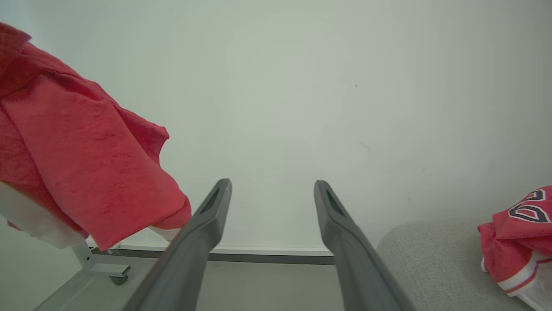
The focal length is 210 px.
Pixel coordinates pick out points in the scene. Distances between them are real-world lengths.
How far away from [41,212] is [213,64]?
0.510m

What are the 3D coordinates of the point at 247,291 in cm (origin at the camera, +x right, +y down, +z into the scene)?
(-8.7, 42.4, 64.9)

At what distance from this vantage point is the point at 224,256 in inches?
30.25

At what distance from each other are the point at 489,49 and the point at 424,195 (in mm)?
387

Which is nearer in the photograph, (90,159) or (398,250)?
(90,159)

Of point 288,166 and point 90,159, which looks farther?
point 288,166

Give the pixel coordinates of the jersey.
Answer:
[517, 233]

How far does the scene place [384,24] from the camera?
1.545 feet

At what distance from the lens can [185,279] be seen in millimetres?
61

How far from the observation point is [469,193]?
1.840 ft

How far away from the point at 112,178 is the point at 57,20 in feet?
2.679

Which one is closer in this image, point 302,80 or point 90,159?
point 90,159

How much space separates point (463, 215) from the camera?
583mm

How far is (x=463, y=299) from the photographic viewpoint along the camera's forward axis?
240 mm

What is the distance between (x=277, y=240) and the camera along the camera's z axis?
71.7 centimetres

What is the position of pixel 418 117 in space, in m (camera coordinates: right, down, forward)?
(0.364, -0.096, 0.522)

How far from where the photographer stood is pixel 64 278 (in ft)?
2.131

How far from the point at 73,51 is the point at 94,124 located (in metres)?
0.738
